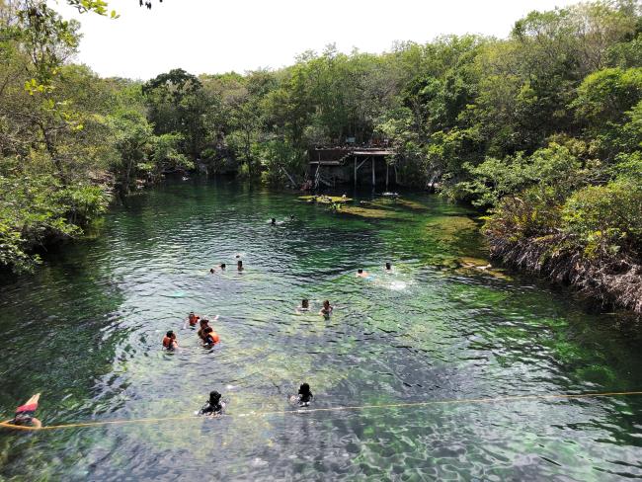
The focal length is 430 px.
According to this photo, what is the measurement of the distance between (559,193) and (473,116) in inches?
1018

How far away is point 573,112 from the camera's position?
4181 cm

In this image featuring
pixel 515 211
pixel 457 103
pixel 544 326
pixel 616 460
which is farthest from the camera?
pixel 457 103

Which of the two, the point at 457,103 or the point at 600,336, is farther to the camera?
the point at 457,103

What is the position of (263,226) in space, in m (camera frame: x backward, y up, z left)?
(-42.38, 1.42, 5.74)

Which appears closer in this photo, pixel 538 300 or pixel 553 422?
pixel 553 422

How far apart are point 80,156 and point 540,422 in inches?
1457

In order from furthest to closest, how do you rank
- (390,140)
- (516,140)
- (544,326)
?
(390,140)
(516,140)
(544,326)

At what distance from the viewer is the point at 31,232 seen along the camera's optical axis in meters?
29.3

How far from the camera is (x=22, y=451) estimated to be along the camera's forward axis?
12477 mm

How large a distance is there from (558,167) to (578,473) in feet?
73.7

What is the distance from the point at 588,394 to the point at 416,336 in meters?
6.76

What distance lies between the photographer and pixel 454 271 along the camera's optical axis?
28.0 meters

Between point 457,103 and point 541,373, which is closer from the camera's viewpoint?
point 541,373

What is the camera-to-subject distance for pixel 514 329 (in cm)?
1986

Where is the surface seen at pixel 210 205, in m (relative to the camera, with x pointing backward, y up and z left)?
(-54.47, 4.48, 14.06)

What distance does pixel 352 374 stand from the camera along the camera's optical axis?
16.3 m

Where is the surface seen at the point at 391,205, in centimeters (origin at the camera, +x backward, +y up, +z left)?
(-5216, 429, -863)

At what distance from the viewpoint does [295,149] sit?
238 feet

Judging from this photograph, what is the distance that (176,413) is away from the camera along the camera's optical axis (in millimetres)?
14172

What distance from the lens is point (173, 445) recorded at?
41.6 ft

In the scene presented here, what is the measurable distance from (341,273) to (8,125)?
78.1 feet

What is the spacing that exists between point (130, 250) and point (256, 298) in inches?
604
